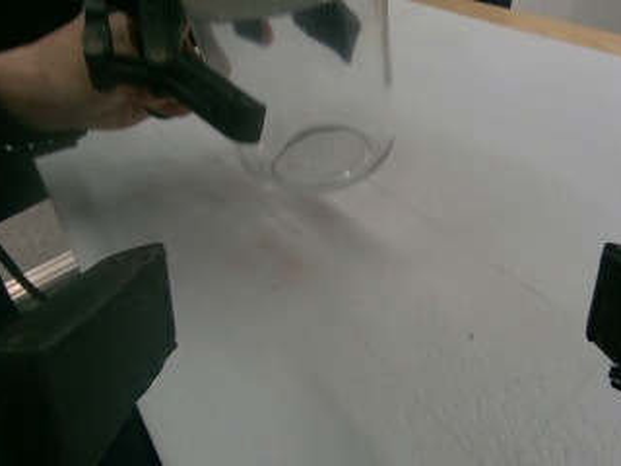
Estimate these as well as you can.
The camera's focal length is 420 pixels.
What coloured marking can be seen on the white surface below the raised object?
There are faint reddish smudges on the white surface.
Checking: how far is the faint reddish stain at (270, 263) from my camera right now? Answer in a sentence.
In camera coordinates, the faint reddish stain at (270, 263) has a depth of 27.7 centimetres.
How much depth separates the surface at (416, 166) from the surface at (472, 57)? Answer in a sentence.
Along the viewing axis, the surface at (472, 57) lies beyond the surface at (416, 166) by 11.5 centimetres.
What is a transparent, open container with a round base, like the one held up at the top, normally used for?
It is normally used for holding or storing things such as food or liquids.
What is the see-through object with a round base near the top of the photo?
A clear jar or similar container
